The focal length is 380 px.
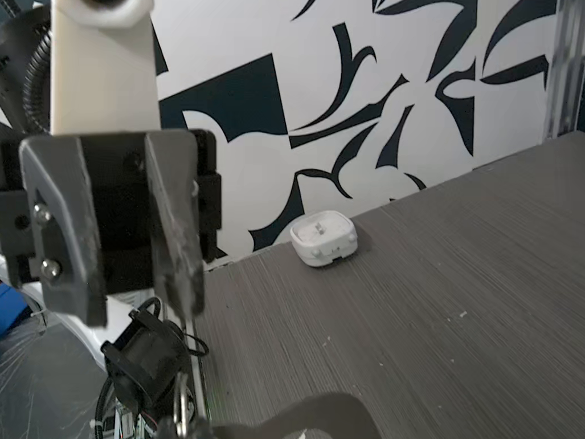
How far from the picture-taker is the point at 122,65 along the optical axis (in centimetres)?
14.4

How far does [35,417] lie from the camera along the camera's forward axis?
19.07 inches

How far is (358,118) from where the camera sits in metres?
0.737

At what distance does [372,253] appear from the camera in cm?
65.7

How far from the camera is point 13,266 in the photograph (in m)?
0.138

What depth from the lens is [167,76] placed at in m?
0.579

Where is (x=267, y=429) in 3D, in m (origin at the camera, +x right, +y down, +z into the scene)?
(-0.033, 0.226, 0.452)

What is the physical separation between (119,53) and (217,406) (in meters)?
0.442

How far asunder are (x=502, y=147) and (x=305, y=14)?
1.548 feet

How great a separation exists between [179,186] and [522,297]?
1.731 ft

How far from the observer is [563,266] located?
58.4cm

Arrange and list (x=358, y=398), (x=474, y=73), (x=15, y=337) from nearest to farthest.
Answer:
(x=358, y=398), (x=15, y=337), (x=474, y=73)

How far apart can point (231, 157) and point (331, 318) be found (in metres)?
0.306

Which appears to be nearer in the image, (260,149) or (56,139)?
(56,139)

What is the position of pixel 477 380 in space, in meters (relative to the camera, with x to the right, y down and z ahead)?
(0.183, 0.159, 0.477)

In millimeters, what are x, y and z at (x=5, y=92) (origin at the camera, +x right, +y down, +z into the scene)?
(-159, -68, 181)

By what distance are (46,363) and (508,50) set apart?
3.036 ft

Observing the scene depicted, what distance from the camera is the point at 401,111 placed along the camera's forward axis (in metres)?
0.759

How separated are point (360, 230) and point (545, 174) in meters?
0.287

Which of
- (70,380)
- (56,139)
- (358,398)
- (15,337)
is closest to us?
(56,139)

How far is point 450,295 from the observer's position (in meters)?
0.570

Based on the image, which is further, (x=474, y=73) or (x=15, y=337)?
(x=474, y=73)

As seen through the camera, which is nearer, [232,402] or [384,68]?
[232,402]
